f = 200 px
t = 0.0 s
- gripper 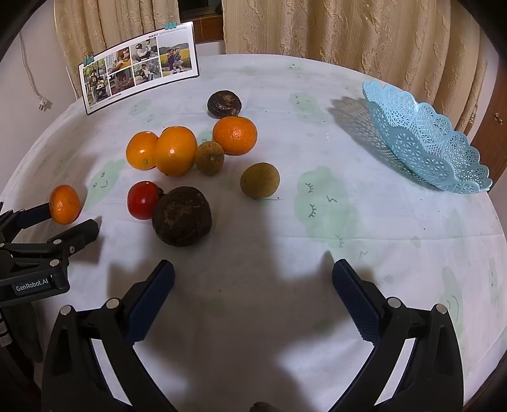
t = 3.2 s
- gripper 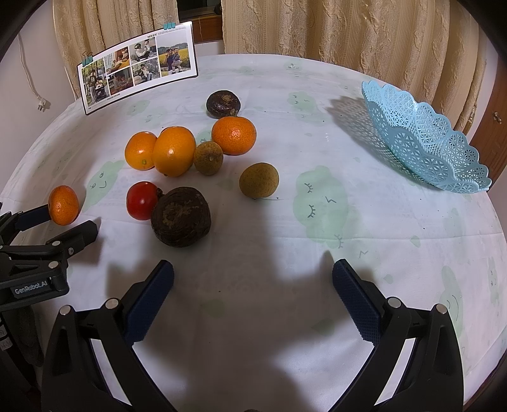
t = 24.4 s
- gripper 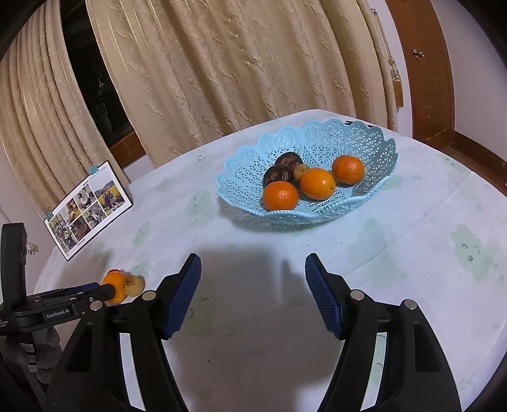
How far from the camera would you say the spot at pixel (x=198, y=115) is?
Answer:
Maybe 70.5 cm.
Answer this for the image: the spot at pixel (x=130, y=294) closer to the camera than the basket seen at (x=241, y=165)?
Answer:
Yes.
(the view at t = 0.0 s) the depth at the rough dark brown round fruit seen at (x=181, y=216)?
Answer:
Maybe 11.4 cm.
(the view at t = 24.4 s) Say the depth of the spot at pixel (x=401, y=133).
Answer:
Roughly 98.7 cm.
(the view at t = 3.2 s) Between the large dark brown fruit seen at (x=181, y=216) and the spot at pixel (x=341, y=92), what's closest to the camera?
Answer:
The large dark brown fruit seen at (x=181, y=216) is closer.
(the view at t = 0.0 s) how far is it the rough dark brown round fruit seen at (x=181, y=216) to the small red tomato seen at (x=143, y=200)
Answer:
Looks like 3.8 cm.
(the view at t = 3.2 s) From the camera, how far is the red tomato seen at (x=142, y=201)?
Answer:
Around 12.4 cm.
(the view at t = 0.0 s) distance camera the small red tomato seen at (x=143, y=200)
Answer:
Around 12.4 cm.
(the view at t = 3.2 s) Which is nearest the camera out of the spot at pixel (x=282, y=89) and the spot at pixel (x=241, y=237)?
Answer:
The spot at pixel (x=241, y=237) is closer to the camera.
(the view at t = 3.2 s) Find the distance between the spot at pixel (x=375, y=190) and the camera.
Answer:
Looks like 15.2 cm.
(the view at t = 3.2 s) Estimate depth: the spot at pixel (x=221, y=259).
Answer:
The depth is 12.0 cm.
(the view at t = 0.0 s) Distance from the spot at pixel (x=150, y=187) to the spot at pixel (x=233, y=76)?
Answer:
It's about 32.7 cm.
